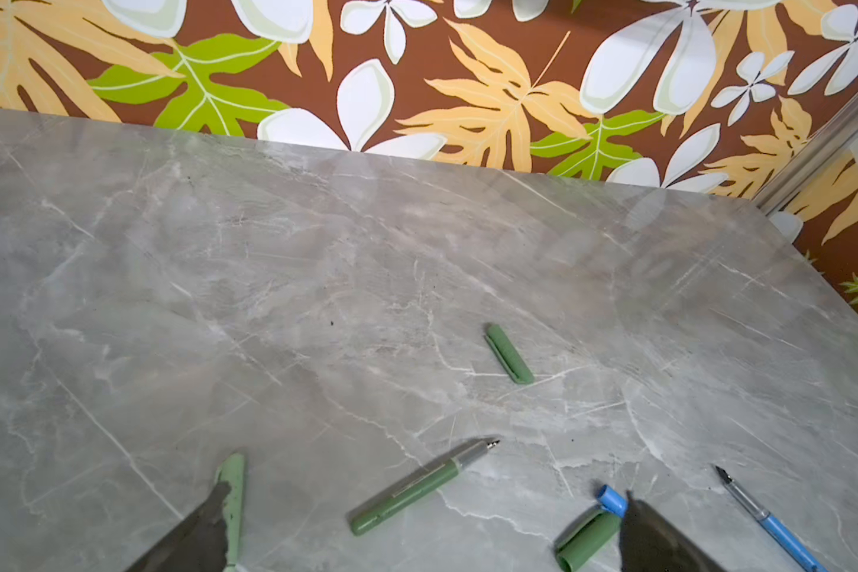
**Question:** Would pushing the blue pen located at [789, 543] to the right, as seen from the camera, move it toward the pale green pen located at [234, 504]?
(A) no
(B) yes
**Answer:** (A) no

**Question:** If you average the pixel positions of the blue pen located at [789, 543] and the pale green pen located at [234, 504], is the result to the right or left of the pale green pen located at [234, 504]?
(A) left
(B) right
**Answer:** (B) right

